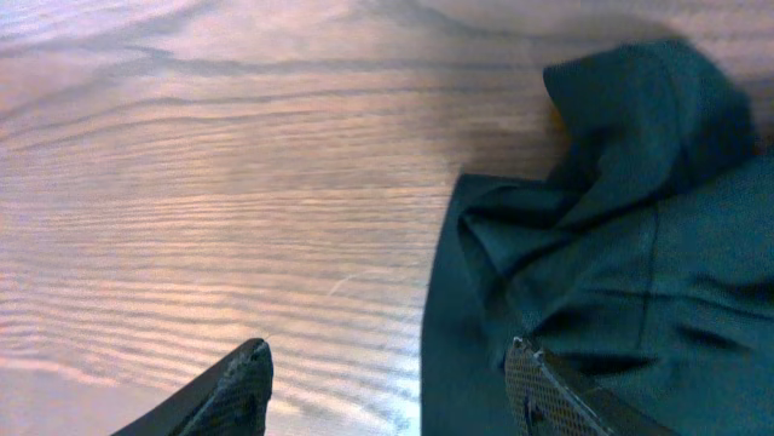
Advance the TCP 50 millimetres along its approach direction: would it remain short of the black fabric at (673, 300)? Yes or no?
Yes
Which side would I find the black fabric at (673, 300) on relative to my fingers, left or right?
right
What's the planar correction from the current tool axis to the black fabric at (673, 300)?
Right 126 millimetres / down 37 millimetres
